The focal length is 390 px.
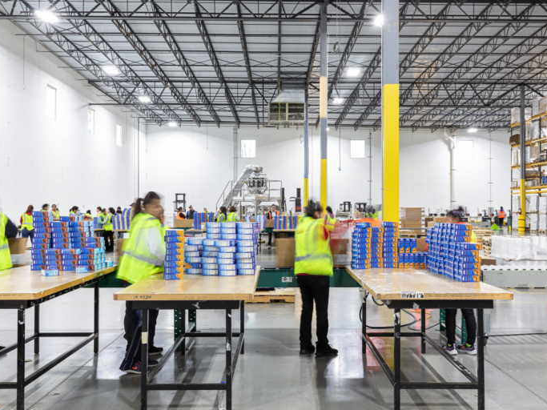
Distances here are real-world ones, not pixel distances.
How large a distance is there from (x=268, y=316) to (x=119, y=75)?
18276 millimetres

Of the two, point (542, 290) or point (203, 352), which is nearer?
point (203, 352)

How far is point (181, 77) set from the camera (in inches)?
852

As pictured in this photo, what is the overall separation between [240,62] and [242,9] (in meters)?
4.74

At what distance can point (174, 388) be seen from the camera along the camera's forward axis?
3.43m

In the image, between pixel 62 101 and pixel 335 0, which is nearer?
pixel 335 0

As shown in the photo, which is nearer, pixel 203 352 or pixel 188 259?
pixel 188 259

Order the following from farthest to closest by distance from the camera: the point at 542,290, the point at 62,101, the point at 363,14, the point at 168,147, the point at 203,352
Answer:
the point at 168,147, the point at 62,101, the point at 363,14, the point at 542,290, the point at 203,352

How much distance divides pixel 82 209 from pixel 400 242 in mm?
19564

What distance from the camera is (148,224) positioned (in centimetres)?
413

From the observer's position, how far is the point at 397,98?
22.0ft

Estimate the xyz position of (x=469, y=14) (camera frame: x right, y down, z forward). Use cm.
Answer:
(750, -729, 1464)

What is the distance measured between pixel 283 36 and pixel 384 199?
1204cm

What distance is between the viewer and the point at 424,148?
3174 cm

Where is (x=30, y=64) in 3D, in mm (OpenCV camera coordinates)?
(-9994, -5778, 16348)

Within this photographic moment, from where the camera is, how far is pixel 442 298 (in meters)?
3.31

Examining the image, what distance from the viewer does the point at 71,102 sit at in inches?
785

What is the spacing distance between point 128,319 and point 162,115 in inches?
1077

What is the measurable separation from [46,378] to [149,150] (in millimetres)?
27582

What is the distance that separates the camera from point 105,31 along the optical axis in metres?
16.2

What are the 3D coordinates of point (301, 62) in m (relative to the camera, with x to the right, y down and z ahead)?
(1.39, -7.02, 19.09)

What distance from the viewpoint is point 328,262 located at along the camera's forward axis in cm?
468

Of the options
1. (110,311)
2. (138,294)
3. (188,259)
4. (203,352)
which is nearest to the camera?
(138,294)
